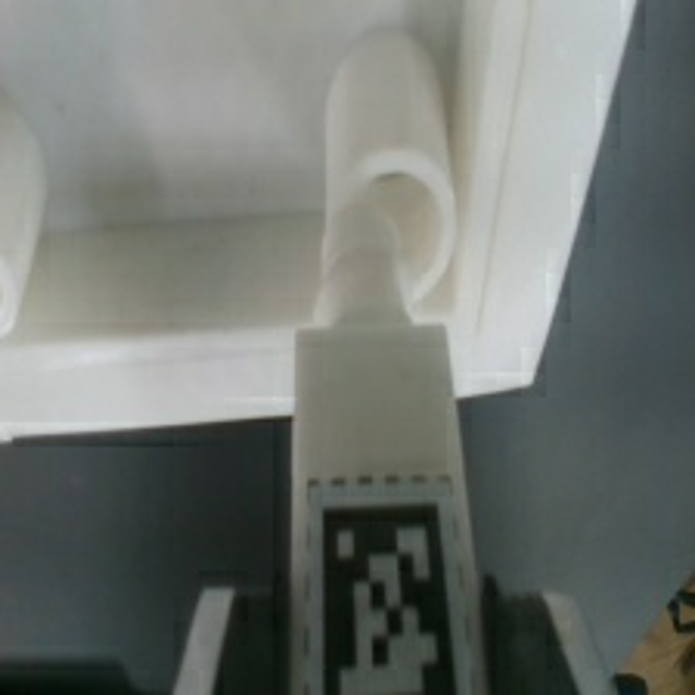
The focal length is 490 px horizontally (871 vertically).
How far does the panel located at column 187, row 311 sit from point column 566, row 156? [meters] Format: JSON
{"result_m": 0.104}
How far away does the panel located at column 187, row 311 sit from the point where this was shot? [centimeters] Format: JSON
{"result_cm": 14.3}
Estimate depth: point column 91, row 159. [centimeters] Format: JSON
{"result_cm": 14.2}
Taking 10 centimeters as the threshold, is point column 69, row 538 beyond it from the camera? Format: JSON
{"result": true}
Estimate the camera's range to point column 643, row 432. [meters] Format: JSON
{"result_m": 0.223}
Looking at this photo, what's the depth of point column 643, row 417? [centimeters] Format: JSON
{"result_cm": 21.7}
